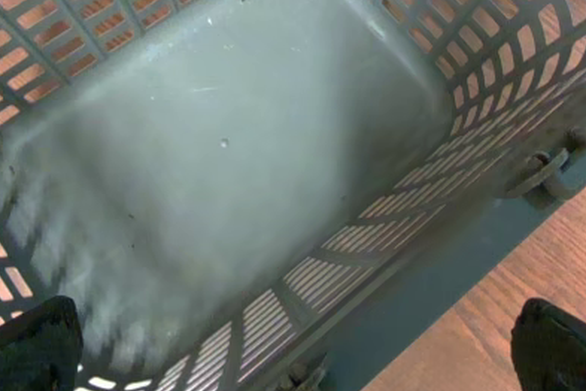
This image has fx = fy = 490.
Test item: indicate whether the basket at 216,139 is located left or right of the gripper. -> left
Along the approach direction, how far must the gripper still advance to reach the basket at 216,139, in cm? -> 29 centimeters
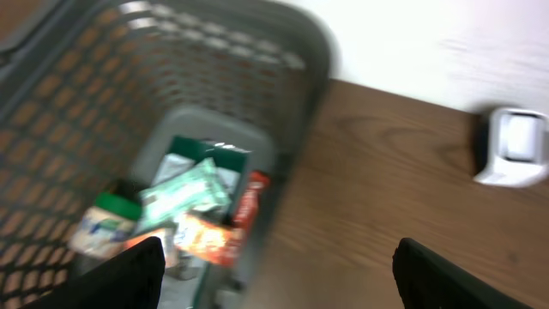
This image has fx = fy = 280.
Test item: indicate whether the green pouch at 184,195 is located left or right of the gripper. -> left
Along the approach direction, how far must the gripper still advance to reach the green pouch at 184,195, in cm? -> 29 centimeters
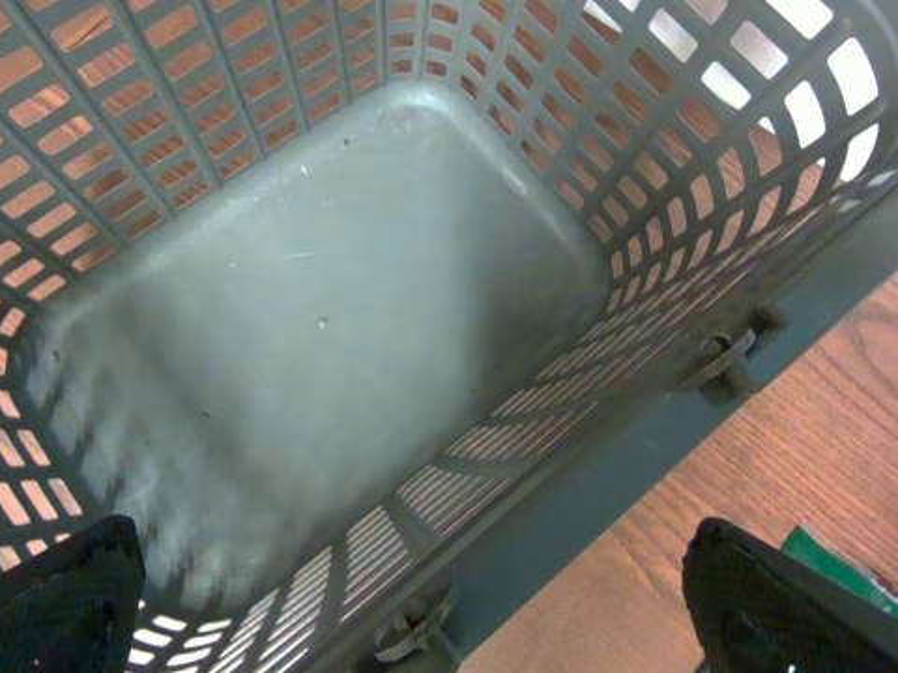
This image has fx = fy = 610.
Test item: indicate whether the grey basket at 330,320 is located left or right of the gripper. -> left
Along the approach direction, how far must the gripper still advance to reach the grey basket at 330,320, in cm? -> 30 centimeters
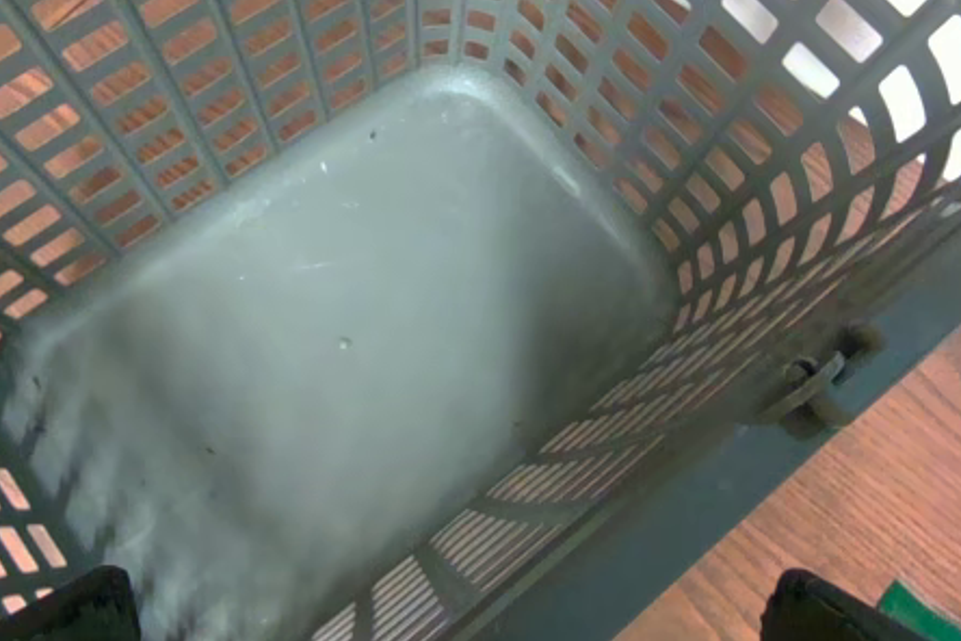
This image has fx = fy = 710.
Test item: indicate whether the grey basket at 399,295 is located left or right of the gripper. -> left
Along the approach direction, how far must the gripper still advance to reach the grey basket at 399,295, in cm? -> 31 centimeters
